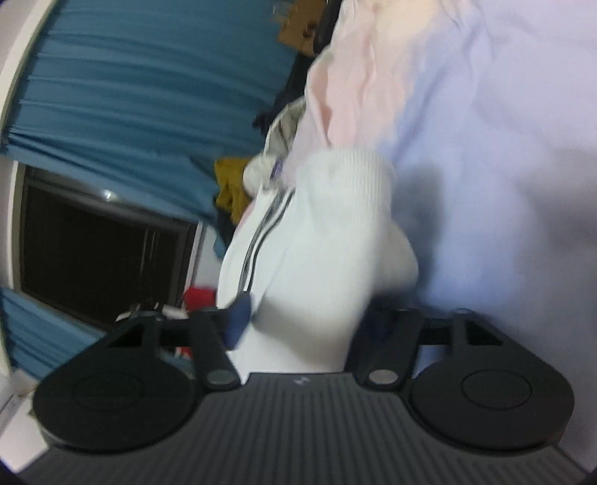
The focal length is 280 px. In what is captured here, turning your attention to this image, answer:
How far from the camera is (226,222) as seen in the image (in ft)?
3.617

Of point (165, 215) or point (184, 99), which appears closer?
point (184, 99)

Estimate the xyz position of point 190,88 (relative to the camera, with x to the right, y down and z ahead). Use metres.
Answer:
(-0.554, -0.712, 1.137)

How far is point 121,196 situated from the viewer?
1.126m

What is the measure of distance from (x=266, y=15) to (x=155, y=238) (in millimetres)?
1427

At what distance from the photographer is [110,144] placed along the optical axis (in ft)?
3.548

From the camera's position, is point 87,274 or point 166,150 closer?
point 166,150

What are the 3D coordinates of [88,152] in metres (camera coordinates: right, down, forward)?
(-1.119, -0.428, 1.069)

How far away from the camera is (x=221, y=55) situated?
3.656 ft

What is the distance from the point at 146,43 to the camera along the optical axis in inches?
39.41

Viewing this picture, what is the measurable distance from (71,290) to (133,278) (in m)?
0.591

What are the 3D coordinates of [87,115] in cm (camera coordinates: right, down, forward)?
(-113.6, -62.5, 102.5)

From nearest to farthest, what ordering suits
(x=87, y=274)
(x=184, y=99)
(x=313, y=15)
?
1. (x=313, y=15)
2. (x=184, y=99)
3. (x=87, y=274)

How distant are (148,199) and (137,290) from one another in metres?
0.780

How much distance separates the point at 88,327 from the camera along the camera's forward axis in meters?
1.469

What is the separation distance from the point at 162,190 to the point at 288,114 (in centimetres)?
74.8

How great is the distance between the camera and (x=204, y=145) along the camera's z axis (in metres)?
1.232

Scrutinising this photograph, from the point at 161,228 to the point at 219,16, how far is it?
1.251 meters

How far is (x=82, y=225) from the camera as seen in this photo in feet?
4.588

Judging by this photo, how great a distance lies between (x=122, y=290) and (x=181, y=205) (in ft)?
2.968

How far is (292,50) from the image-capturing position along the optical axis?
1.180m

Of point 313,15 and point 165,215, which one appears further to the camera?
point 165,215

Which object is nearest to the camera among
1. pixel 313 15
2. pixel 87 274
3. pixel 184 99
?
pixel 313 15
